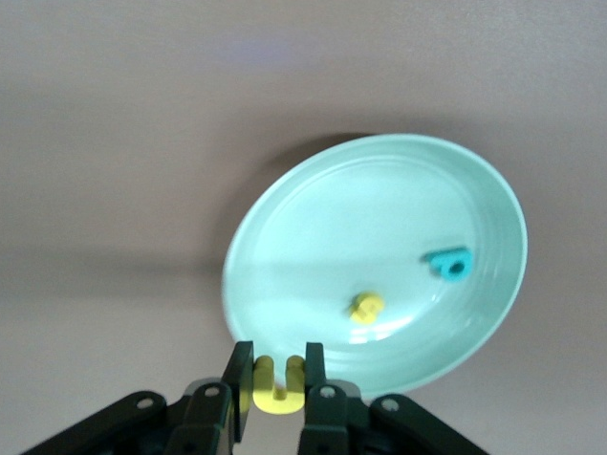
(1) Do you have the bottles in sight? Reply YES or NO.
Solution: NO.
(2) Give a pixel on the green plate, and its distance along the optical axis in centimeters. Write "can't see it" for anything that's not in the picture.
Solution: (314, 238), 24.0 cm
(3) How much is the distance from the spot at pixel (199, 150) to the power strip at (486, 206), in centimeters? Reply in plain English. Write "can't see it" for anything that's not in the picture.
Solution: can't see it
